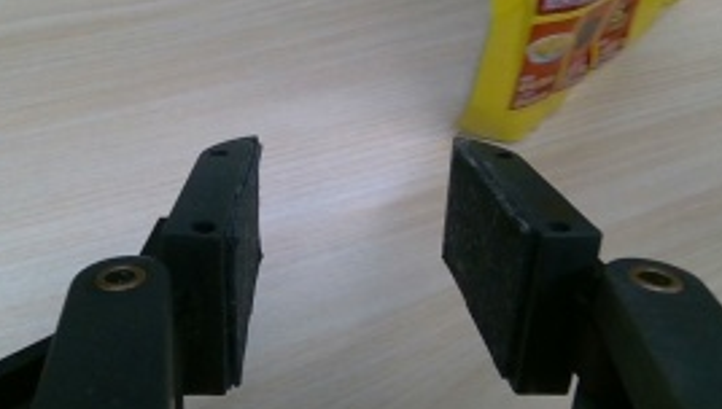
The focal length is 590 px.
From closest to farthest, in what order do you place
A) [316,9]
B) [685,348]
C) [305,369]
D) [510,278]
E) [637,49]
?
1. [685,348]
2. [510,278]
3. [305,369]
4. [316,9]
5. [637,49]

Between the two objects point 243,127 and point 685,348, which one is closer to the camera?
point 685,348

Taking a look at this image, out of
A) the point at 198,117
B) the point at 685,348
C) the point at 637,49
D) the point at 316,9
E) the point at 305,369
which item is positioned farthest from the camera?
the point at 637,49

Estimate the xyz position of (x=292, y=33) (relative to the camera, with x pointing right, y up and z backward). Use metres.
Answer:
(-0.023, 0.057, -0.191)

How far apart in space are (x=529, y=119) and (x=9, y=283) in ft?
0.483

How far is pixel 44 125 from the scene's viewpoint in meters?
0.152

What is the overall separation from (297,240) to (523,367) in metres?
0.076

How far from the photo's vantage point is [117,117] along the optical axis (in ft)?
0.521

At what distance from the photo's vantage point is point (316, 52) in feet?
0.619

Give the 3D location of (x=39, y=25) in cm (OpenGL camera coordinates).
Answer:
(-9.9, 5.5, -17.0)

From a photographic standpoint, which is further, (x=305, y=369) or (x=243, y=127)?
(x=243, y=127)

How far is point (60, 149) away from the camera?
0.149 meters

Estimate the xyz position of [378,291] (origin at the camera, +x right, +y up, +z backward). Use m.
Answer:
(0.004, -0.022, -0.148)

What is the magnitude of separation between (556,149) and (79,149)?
141 mm

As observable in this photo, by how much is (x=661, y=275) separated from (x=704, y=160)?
0.477ft

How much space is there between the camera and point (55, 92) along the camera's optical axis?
159mm

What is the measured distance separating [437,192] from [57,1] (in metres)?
0.133

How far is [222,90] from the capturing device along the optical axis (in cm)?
17.2

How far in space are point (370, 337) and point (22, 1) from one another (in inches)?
5.83

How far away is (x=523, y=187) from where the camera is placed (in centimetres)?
9.3

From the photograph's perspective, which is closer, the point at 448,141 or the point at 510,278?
the point at 510,278

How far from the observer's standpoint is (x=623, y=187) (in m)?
0.186

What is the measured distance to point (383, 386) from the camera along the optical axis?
0.136m
